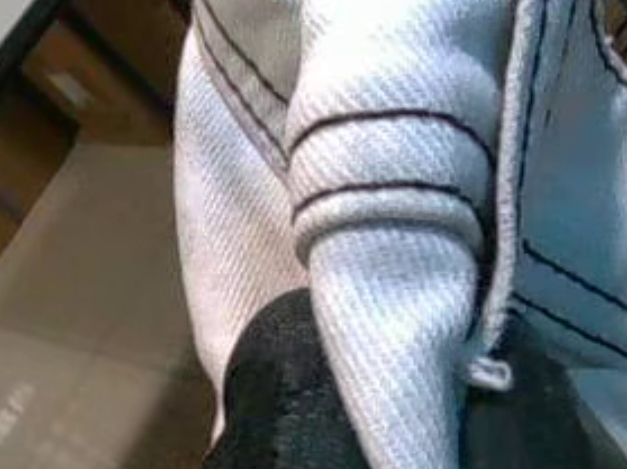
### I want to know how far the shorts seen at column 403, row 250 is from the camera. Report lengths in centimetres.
about 6.6 cm

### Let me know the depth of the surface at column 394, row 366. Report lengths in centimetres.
about 6.3 cm

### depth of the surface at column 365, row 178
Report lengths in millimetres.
about 67 mm

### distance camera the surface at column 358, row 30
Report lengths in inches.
about 2.9 in

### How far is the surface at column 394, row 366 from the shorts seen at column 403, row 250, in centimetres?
about 0.9 cm

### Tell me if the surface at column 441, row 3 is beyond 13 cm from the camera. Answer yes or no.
no

